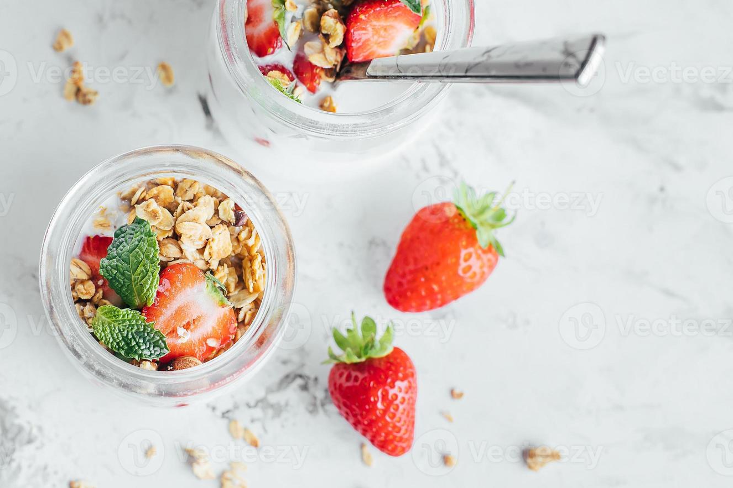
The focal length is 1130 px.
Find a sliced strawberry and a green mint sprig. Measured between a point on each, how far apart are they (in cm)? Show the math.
Sliced strawberry: pixel (191, 313), depth ~ 37.5 cm
Green mint sprig: pixel (133, 264), depth ~ 36.6 cm
Difference in the image plane ~ 2.5 cm
Depth difference = 37.5 - 36.6 = 0.9 cm
Distance = sqrt(difference in the image plane**2 + depth difference**2) = sqrt(2.5**2 + 0.9**2) = 2.7 cm
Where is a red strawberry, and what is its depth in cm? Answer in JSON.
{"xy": [374, 387], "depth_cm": 40.6}
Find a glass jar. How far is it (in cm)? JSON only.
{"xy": [73, 235], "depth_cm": 38.5}
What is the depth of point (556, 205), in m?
0.445
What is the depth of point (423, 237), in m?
0.416
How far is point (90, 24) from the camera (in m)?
0.425
